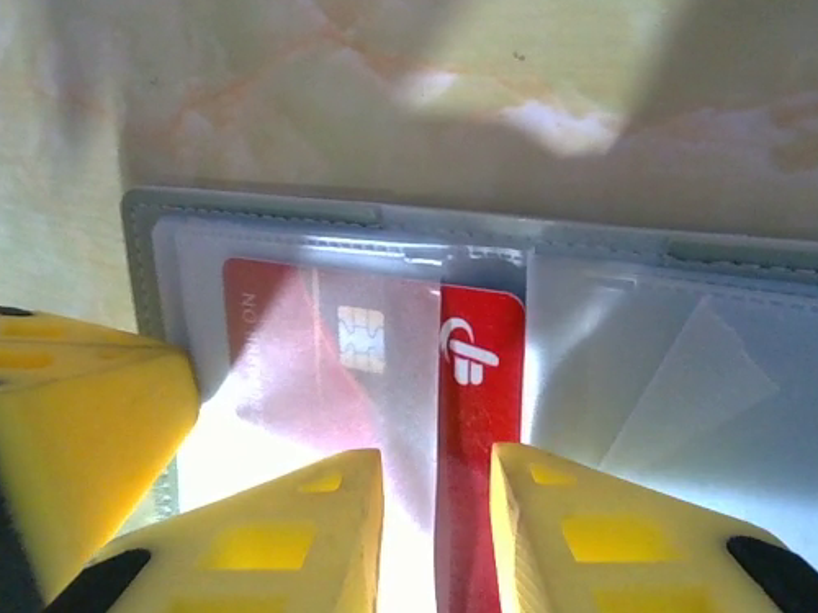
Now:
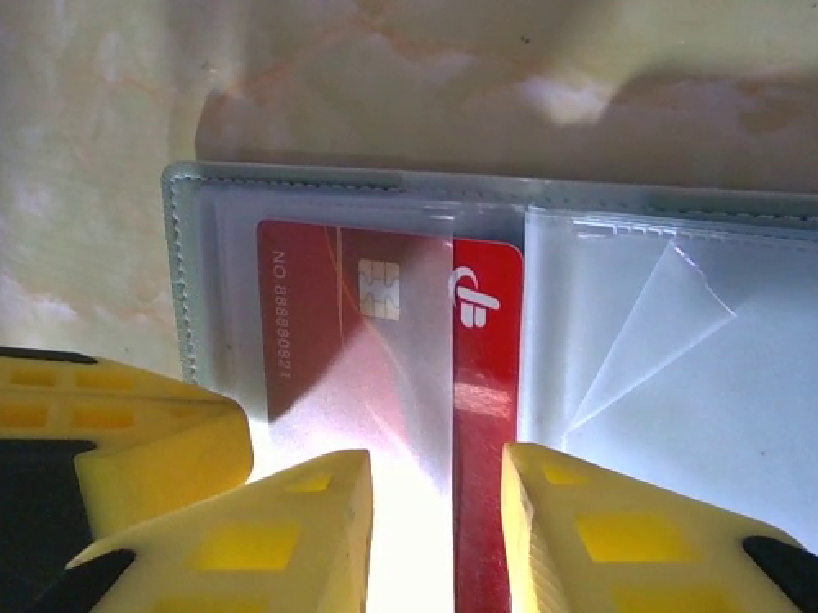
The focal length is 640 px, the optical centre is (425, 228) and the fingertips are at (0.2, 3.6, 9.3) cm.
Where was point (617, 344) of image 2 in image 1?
[636, 412]
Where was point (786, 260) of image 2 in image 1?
out of view
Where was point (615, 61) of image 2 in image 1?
[625, 84]
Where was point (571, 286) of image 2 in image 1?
[582, 345]
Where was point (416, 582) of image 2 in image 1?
out of view
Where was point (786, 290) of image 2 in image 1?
out of view
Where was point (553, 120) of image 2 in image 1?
[554, 151]
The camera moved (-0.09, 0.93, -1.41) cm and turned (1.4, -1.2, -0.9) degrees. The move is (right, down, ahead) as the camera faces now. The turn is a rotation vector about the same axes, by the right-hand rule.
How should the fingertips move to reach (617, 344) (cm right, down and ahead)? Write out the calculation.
In image 1: (636, 412)
Lens distortion: small
With the camera's turn undone = (636, 412) rotated by (-1.4, 1.2, 0.9) degrees = (650, 434)
Parallax in y = 434 - 344 = 90 px
Pixels from centre = 434 - 228 = 206 px
Depth = (focal length * move down - pixels from centre * move ahead) / parallax = (640 * 0.93 - 206 * (-1.41)) / 90 = (595.2 - (-290.46)) / 90 = 885.66 / 90 = 9.8 cm
Right of the camera = (x - centre x) * depth / focal length = (617 - 425) * 9.8 / 640 = 2.9 cm
Down from the camera = (y - centre y) * depth / focal length = (344 - 228) * 9.8 / 640 = 1.8 cm
From the fingertips = (right, down, depth) - fingertips = (2.9, 1.8, 9.8) - (0.2, 3.6, 9.3) = (2.7, -1.8, 0.5) cm
If I closed now, would that point be between the fingertips? maybe
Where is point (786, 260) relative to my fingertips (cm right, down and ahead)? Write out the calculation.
In image 1: out of view, so can't triangulate
Estimated depth: about 8.5 cm
Right of the camera = (x - centre x) * depth / focal length = (786 - 425) * 8.5 / 640 = 4.8 cm
Down from the camera = (y - centre y) * depth / focal length = (260 - 228) * 8.5 / 640 = 0.4 cm
From the fingertips = (right, down, depth) - fingertips = (4.8, 0.4, 8.5) - (0.2, 3.6, 9.3) = (4.6, -3.2, -0.8) cm
If I closed now, would that point be between the fingertips? no
